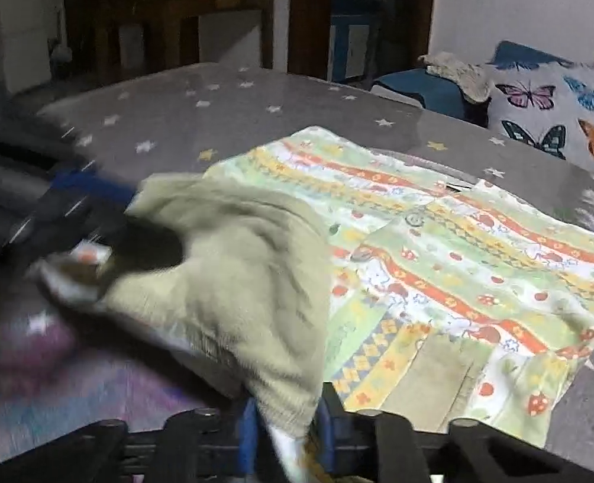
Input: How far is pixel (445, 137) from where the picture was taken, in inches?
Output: The distance from the camera to pixel (445, 137) is 19.9 inches.
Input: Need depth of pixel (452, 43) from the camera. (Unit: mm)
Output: Pixel (452, 43) lies at roughly 1844 millimeters from the camera.
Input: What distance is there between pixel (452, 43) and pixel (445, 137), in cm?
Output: The actual distance between pixel (452, 43) and pixel (445, 137) is close to 166.5 centimeters.
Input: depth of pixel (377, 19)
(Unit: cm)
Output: Along the camera's viewing axis, pixel (377, 19) is 334.5 centimeters out.
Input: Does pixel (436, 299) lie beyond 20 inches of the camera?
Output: No
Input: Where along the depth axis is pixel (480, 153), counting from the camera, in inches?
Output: From the lens, pixel (480, 153) is about 18.8 inches away.
